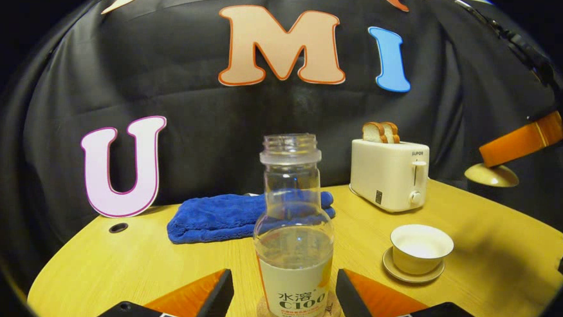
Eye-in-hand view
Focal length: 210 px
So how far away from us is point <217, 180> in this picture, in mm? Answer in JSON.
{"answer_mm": 502}
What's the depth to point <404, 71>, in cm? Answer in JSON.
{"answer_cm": 53.8}
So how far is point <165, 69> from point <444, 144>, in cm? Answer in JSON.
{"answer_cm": 89.3}
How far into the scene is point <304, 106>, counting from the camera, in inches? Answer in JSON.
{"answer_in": 20.0}
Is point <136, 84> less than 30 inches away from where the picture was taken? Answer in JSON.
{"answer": true}
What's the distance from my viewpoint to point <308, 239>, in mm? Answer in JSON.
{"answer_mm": 109}
